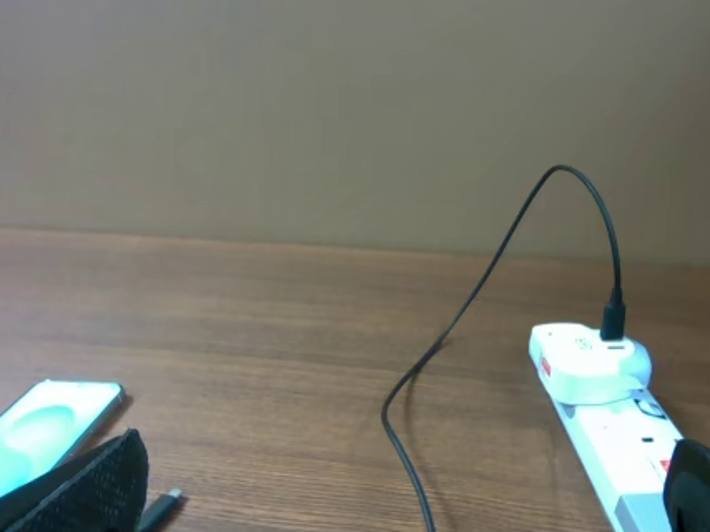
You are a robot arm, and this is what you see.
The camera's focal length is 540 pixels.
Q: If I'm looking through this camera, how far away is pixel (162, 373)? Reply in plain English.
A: Looking through the camera, pixel (162, 373) is about 0.440 m away.
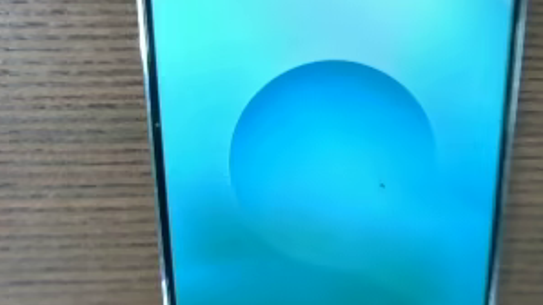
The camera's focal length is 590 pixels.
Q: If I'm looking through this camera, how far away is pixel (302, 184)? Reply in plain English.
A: Looking through the camera, pixel (302, 184) is about 0.119 m away.
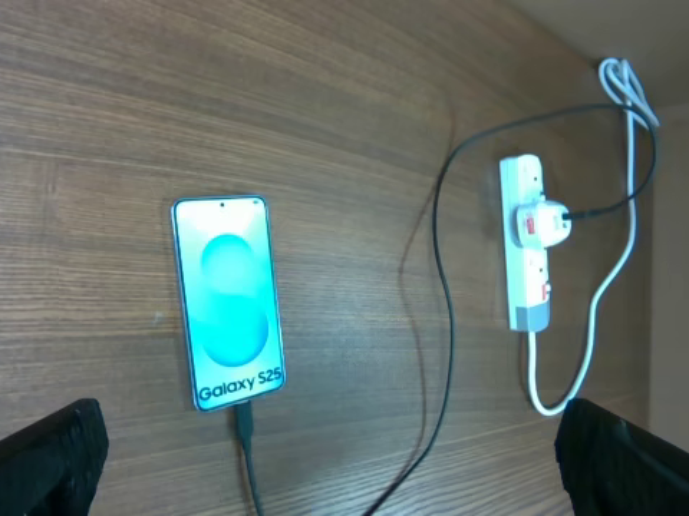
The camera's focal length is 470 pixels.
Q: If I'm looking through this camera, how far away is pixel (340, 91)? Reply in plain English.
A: Looking through the camera, pixel (340, 91) is about 0.406 m away.
